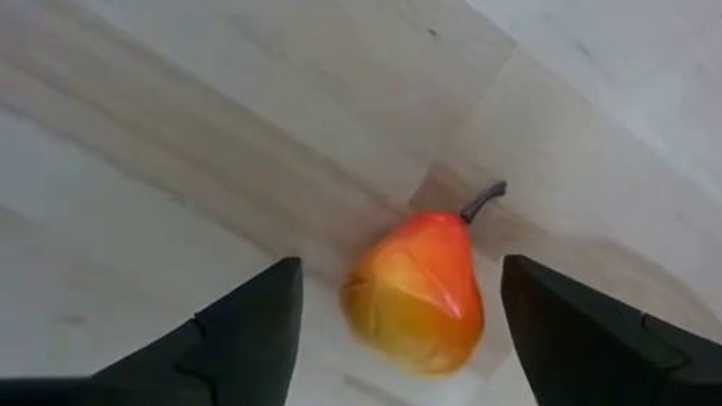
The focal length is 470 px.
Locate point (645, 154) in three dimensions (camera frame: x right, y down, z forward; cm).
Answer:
(6.9, -1.2, 11.4)

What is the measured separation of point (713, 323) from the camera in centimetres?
13.0

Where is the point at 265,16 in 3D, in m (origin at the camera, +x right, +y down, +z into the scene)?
(-0.019, -0.038, 0.096)

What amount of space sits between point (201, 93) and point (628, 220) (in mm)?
106

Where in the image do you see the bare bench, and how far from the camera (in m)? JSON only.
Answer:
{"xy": [124, 115], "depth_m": 0.098}

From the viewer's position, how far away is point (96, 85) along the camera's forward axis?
96mm

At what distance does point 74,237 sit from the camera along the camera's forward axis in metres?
0.10

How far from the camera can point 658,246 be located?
12.1 cm

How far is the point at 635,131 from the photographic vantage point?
0.366 feet

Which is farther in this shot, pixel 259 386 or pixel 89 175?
pixel 89 175

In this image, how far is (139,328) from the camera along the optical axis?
112 millimetres

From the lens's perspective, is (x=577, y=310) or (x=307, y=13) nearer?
(x=577, y=310)

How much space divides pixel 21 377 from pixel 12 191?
0.04m

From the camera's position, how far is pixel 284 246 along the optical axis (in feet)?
0.36

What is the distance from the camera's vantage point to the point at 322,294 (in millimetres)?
114

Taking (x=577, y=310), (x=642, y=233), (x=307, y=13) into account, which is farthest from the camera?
(x=642, y=233)

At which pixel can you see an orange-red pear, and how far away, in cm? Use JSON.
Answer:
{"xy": [414, 291], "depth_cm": 9.0}

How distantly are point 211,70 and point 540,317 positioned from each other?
0.266ft

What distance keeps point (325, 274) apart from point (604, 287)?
7.3 centimetres
